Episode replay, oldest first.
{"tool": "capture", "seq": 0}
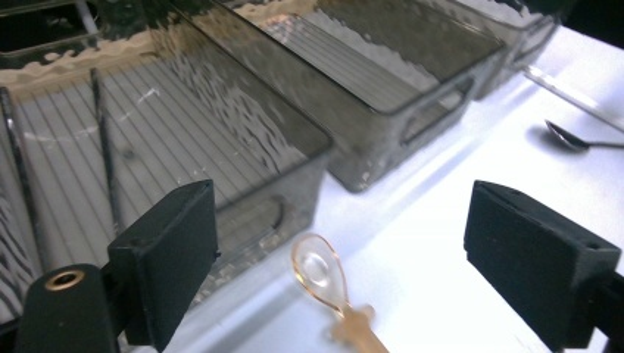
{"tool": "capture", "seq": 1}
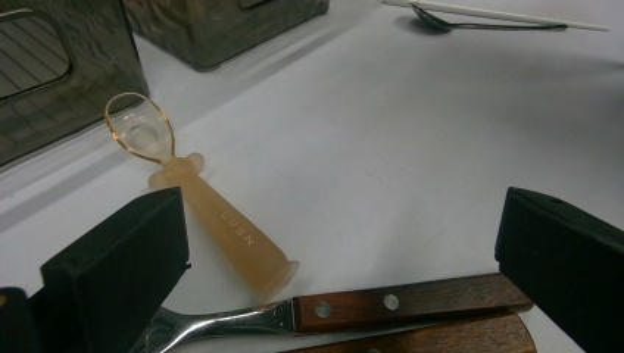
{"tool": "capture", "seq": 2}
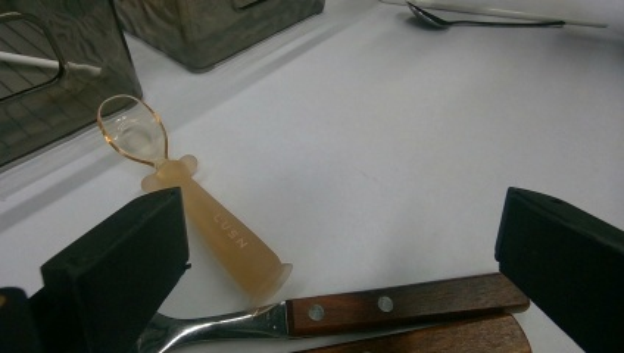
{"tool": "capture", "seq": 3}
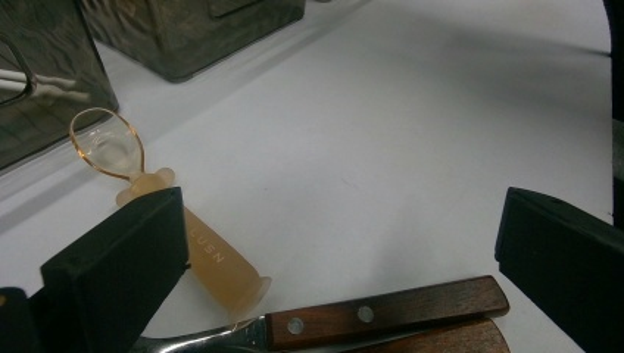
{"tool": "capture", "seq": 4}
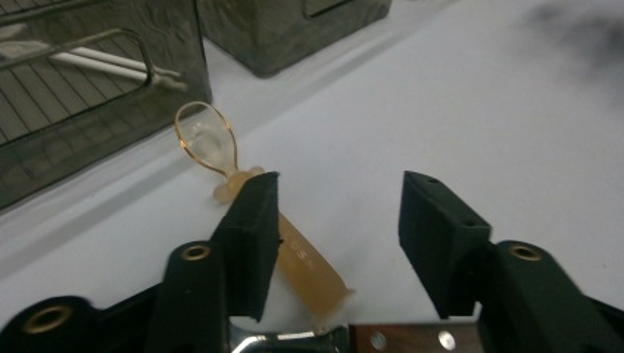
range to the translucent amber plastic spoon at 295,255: 12.9 cm
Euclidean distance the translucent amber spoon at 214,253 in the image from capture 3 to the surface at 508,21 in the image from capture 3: 38.9 cm
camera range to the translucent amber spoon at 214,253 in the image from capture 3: 12.1 cm
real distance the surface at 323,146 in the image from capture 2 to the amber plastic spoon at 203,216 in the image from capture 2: 8.1 cm
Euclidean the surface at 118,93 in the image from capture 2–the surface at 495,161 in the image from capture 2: 22.1 cm
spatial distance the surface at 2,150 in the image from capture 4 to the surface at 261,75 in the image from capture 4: 13.9 cm
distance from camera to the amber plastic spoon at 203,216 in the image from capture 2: 13.1 cm
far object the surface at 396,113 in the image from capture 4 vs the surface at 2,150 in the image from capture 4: the surface at 396,113 in the image from capture 4
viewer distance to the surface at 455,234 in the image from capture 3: 16.1 cm
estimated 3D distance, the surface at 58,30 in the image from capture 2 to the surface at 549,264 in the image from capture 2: 19.4 cm
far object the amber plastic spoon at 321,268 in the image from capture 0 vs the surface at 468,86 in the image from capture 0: the surface at 468,86 in the image from capture 0
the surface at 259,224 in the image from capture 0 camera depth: 16.2 cm
